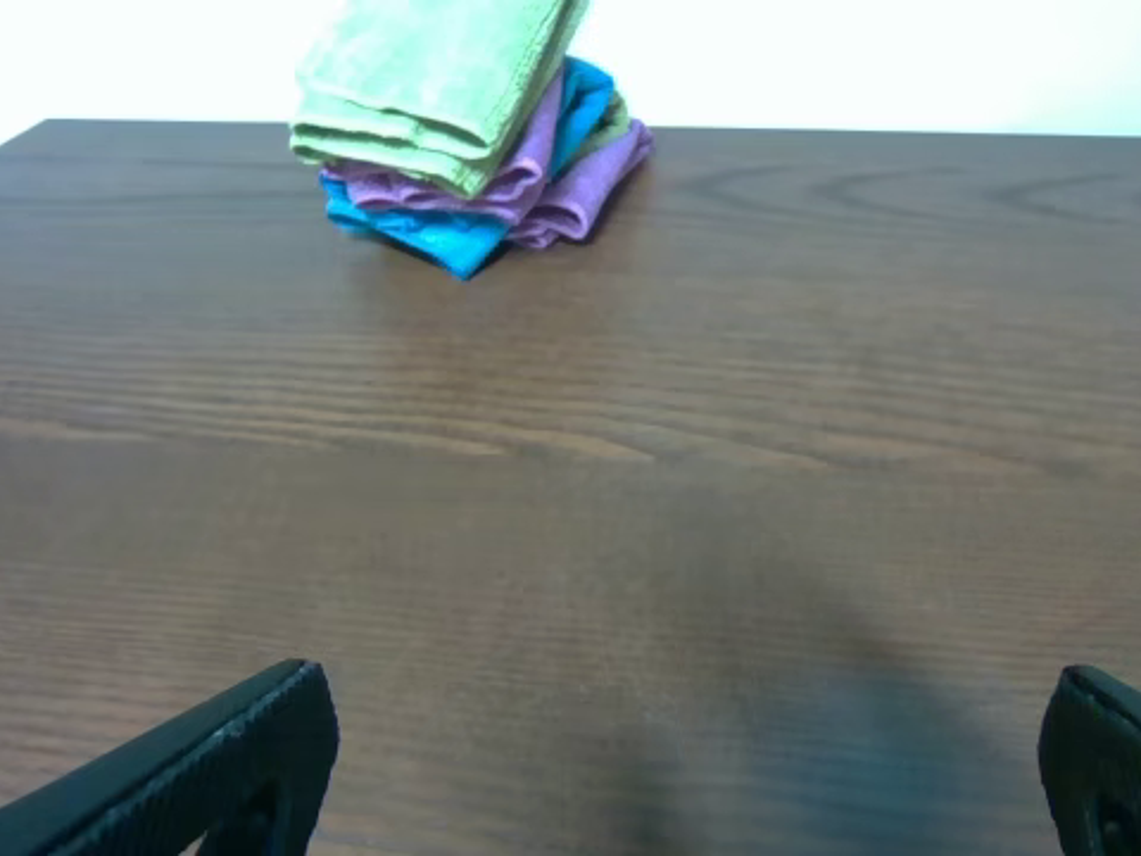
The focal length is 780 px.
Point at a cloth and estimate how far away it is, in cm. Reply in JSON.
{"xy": [429, 72], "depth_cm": 36.6}
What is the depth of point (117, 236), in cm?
46.6
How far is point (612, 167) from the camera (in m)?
0.47
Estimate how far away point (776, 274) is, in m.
0.43
